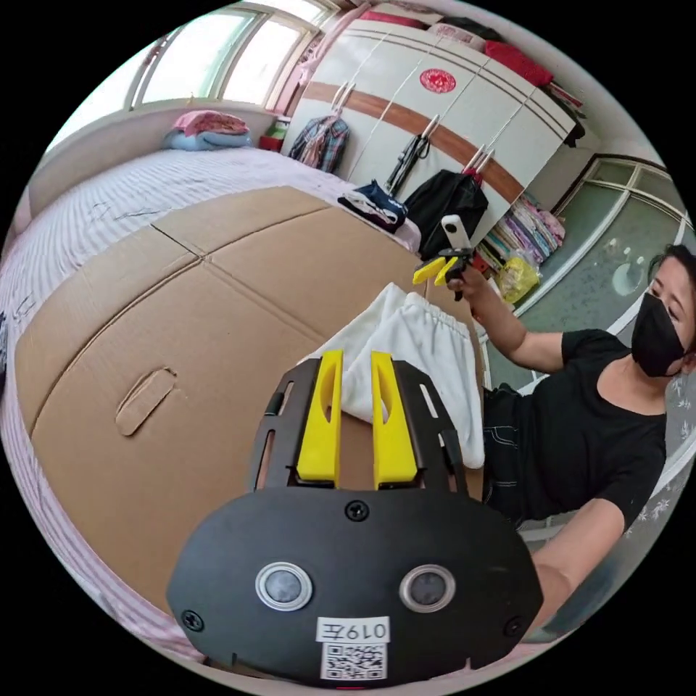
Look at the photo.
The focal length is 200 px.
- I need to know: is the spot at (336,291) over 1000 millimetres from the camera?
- No.
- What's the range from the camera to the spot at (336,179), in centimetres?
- 151.4 centimetres.
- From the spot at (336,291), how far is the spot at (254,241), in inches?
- 12.3 inches.
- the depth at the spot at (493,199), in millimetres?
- 1730 millimetres.
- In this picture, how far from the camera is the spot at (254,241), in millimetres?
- 541 millimetres.
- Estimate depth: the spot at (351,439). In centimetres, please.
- 34.9 centimetres.
